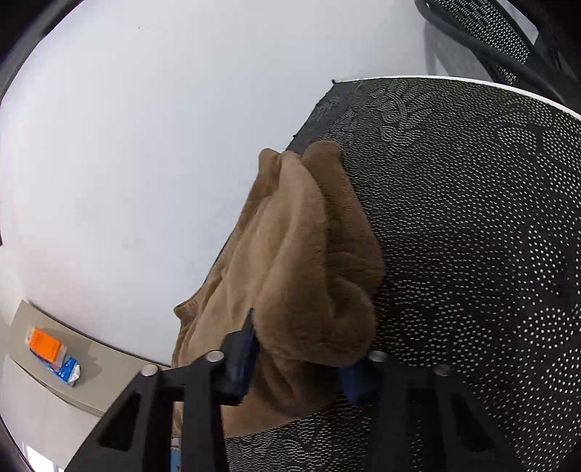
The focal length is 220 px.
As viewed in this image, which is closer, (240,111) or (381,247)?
(381,247)

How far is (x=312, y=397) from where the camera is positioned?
0.105m

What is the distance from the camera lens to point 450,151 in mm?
114

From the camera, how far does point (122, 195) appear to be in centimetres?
44.9

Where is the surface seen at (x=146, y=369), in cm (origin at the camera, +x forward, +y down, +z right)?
(6.4, 4.5, -5.7)

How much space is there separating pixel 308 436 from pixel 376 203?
18.2cm

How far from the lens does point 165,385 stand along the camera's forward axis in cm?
6.1

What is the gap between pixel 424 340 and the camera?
0.094m

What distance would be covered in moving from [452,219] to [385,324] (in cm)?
7.2

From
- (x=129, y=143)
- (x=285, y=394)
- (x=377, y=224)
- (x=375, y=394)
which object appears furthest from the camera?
(x=129, y=143)

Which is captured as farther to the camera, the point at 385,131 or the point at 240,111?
the point at 240,111

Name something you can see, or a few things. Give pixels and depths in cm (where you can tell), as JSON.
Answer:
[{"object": "plain white wall", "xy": [152, 152], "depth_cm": 41.4}, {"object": "black mesh chair", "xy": [486, 32]}, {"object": "orange packet", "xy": [44, 342]}, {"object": "beige ledge", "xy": [90, 367]}]

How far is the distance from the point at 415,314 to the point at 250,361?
0.085 m

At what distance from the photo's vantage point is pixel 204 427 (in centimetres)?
4.4

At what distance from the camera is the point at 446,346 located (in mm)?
82

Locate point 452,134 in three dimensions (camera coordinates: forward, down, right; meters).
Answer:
(0.114, -0.084, 0.112)

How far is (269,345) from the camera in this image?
0.262 ft

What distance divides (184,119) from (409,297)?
1.734 ft
